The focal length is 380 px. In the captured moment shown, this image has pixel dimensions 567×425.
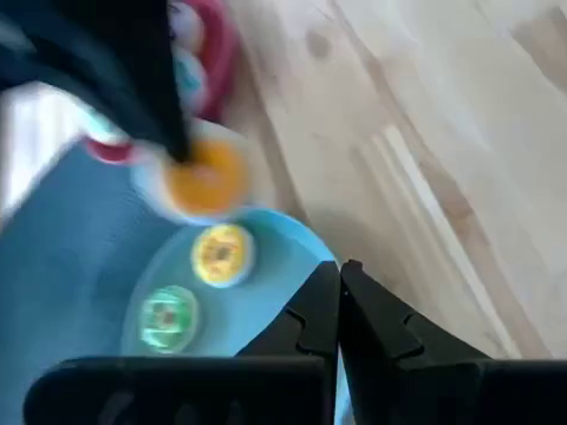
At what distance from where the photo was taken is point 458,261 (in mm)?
223

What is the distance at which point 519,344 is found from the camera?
0.195 meters

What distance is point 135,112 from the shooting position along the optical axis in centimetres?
15.5

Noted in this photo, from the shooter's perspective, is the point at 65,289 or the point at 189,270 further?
the point at 65,289

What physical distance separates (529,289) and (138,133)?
0.213 m

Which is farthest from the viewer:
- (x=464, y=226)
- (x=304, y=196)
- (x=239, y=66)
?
(x=239, y=66)

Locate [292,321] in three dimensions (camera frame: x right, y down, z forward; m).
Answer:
(0.002, 0.020, 0.069)

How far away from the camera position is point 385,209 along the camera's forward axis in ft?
0.842

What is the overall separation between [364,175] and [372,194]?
1.6 cm

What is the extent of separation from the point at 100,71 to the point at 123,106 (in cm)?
1.5

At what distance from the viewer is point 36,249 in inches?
17.36

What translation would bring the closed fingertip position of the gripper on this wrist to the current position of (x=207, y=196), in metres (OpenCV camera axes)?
(-0.050, -0.027, 0.062)

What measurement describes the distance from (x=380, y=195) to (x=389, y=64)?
0.354 ft

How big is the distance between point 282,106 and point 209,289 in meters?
0.165

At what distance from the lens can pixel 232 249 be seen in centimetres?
28.3

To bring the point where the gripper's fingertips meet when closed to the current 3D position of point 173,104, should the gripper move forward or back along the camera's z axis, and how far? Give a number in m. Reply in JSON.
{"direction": "forward", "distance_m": 0.052}

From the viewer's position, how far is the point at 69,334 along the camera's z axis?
1.215ft

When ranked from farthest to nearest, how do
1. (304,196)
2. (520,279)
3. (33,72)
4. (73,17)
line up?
(304,196)
(520,279)
(33,72)
(73,17)

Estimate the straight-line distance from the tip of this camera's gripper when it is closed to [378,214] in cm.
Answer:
15.8

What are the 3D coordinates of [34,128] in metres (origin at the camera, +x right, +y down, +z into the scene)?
(-0.337, -0.115, 0.540)

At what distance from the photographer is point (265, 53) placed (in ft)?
1.195

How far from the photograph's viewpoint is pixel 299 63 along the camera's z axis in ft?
1.109

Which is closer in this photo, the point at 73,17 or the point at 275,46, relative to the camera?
the point at 73,17

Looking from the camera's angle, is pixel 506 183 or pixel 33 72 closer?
pixel 33 72

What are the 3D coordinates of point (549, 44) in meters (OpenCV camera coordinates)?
(0.172, -0.109, 0.235)

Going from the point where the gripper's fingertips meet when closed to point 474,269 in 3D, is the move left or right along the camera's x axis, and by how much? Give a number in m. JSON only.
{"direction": "right", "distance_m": 0.095}

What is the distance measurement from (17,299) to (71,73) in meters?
0.368
